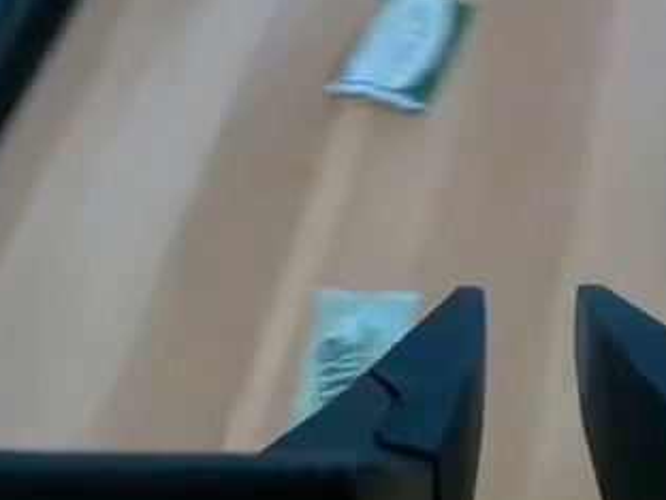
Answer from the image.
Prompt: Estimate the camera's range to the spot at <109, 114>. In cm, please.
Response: 30.3 cm

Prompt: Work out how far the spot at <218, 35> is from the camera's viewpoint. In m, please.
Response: 0.301 m

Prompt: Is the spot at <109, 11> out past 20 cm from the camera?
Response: yep

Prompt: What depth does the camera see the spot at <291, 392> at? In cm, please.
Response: 22.7 cm

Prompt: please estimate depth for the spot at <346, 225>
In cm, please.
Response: 24.3 cm

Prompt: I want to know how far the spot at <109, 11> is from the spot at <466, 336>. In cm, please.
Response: 29.5 cm

